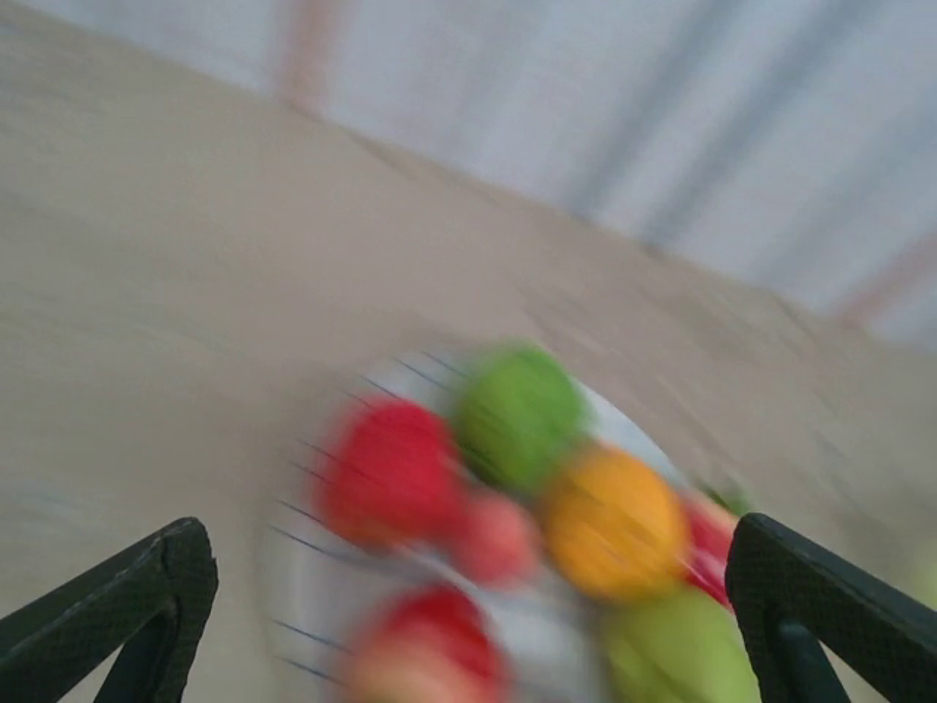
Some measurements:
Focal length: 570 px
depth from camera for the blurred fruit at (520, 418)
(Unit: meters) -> Roughly 0.26 m from the viewpoint.
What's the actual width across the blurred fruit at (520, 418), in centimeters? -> Around 6 cm across.
